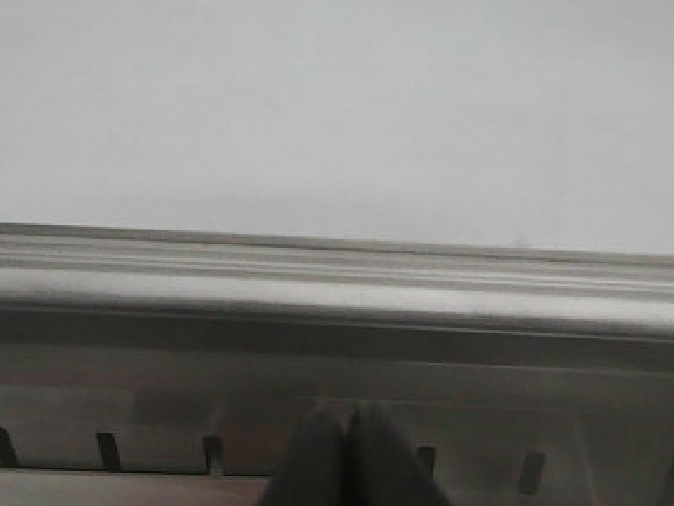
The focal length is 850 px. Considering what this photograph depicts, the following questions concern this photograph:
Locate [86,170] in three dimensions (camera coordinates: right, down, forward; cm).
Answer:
(-6.5, -2.2, 22.5)

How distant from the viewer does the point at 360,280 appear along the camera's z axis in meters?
0.220

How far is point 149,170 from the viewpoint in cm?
22.4

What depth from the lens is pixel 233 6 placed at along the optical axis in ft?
0.738

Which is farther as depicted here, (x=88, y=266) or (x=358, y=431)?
(x=88, y=266)

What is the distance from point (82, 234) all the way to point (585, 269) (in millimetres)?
129

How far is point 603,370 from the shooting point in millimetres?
257

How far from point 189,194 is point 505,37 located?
92mm

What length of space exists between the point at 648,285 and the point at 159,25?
0.471ft

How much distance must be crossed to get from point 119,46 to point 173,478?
18.1cm

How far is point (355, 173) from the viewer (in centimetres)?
22.2

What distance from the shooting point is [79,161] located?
0.737 ft

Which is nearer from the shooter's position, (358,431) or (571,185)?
(358,431)

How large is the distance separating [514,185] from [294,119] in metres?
0.060

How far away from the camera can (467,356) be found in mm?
261

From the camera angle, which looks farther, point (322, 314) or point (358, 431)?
point (322, 314)

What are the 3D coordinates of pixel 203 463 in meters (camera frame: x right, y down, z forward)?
(-0.052, 0.082, 0.338)

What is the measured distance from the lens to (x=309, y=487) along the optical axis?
3.58 inches

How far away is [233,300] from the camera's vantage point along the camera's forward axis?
9.06 inches

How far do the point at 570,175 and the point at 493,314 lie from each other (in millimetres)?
41

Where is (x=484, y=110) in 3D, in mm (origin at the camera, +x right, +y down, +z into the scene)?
(38, -37, 222)
